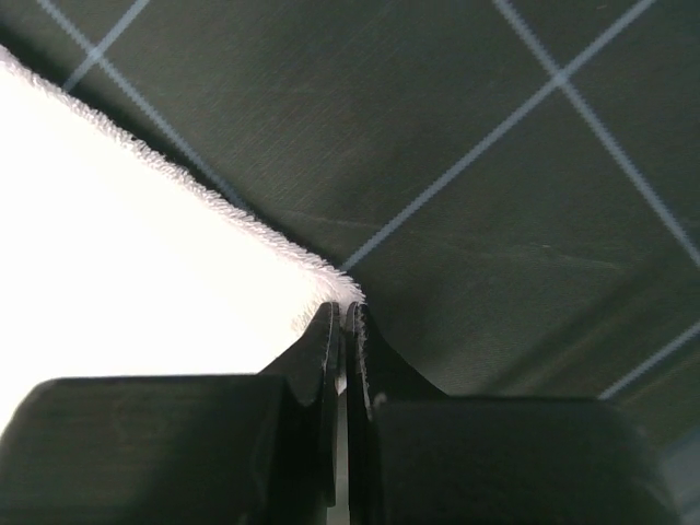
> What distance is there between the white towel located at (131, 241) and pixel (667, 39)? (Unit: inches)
I'd say 7.5 in.
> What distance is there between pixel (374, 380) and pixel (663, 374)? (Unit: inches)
I'd say 5.6 in.
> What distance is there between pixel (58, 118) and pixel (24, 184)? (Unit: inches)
I'd say 1.0 in.
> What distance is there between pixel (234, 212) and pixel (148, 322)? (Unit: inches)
I'd say 2.0 in.
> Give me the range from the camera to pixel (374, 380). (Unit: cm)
Depth: 8.1 cm.
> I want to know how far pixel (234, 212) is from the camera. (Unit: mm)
It's about 149 mm away.
